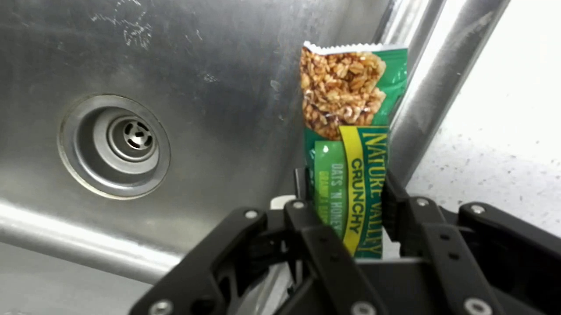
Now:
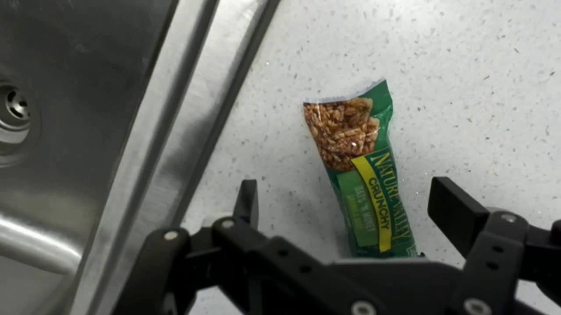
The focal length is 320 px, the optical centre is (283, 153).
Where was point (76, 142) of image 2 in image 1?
[204, 169]
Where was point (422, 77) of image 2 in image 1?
out of view
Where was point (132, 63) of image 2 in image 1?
[259, 87]
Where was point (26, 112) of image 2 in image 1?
[142, 142]
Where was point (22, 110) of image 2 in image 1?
[138, 141]
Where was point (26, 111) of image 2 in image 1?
[142, 141]
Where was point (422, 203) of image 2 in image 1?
out of view
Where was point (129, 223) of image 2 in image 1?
hidden
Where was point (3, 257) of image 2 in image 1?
[143, 283]
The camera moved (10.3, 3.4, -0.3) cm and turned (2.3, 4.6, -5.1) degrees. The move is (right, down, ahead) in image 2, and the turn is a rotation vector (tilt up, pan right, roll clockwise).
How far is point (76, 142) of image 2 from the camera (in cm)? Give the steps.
In image 1: (204, 169)
Lens distortion: small
With the camera's turn undone = (204, 169) rotated by (-2.3, -4.6, 5.1) degrees = (174, 174)
Shift in x = 174 − 76 = 98 px
Pixels from centre = 174 − 283 = -109 px
Depth = (focal length × move right − pixels from centre × move ahead) ÷ shift = (320 × 10.3 − (-109) × (-0.3)) ÷ 98 = (3296 − 32.7) ÷ 98 = 3263.3 ÷ 98 = 33.3 cm
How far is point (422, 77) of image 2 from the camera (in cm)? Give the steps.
In image 1: out of view, so can't triangulate
Estimated depth ≈ 19.3 cm
